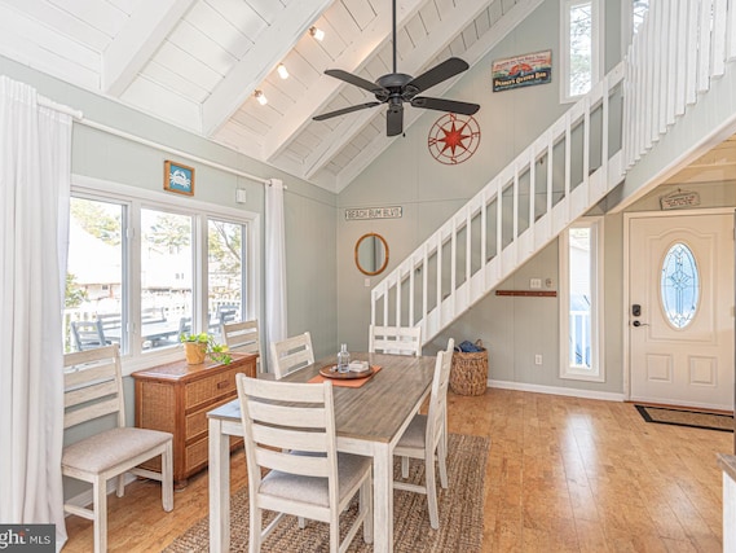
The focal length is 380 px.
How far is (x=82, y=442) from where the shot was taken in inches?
89.9

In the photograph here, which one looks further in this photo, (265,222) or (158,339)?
(265,222)

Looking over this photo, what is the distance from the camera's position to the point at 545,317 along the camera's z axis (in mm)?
4550

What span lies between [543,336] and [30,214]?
480cm

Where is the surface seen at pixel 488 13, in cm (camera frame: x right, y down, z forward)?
(143, -311, 443)

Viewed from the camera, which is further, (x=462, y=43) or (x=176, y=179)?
(x=462, y=43)

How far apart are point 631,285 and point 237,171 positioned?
14.5 feet

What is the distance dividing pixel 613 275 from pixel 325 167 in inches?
150

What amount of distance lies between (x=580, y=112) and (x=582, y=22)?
1.67m

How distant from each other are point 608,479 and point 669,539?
623mm

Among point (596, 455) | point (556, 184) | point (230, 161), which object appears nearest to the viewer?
point (596, 455)

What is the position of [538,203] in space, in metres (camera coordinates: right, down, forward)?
(2.10, -0.89, 4.57)

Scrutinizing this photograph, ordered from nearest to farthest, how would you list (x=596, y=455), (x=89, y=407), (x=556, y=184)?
(x=89, y=407), (x=596, y=455), (x=556, y=184)

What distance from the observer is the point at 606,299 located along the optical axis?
4.29 metres

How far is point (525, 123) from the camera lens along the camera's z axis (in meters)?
4.64

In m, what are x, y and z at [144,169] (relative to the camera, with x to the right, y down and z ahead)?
(-1.64, -0.79, 2.84)

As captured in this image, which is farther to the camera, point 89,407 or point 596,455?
point 596,455

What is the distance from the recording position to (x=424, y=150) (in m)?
5.15

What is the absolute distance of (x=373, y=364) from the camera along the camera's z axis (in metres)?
2.77

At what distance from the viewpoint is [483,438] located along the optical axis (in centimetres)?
334

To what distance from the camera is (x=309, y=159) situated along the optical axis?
15.8 feet

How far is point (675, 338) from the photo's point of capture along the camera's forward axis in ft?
13.2

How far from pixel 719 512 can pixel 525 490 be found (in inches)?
43.8
